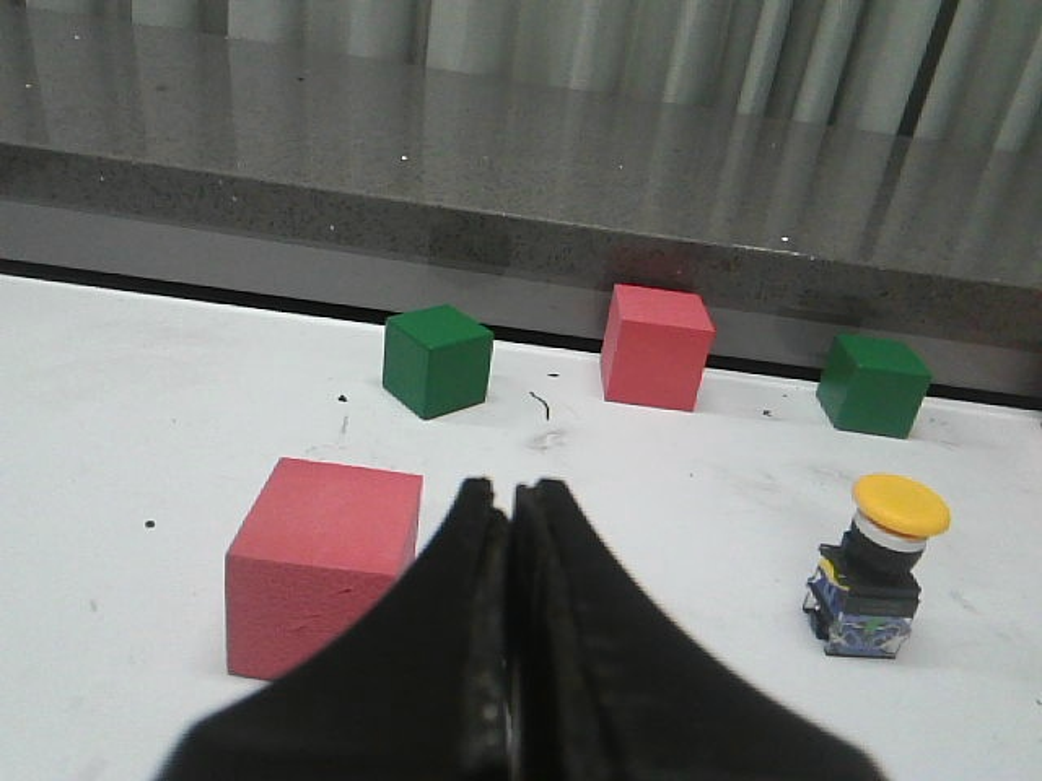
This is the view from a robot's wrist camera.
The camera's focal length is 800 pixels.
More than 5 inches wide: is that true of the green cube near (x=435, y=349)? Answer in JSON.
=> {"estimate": false}
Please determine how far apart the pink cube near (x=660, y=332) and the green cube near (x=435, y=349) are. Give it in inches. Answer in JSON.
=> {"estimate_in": 5.7}
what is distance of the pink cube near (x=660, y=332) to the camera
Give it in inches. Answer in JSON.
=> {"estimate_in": 19.7}
